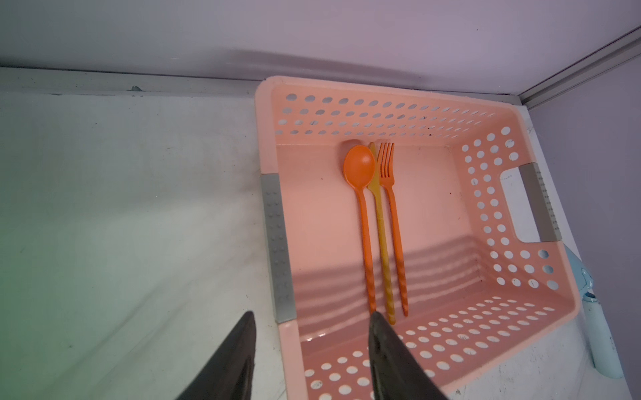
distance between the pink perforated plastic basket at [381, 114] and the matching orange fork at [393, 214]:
10.3 cm
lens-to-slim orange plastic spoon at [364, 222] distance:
23.9 cm
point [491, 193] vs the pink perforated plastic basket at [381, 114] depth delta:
6.2 cm
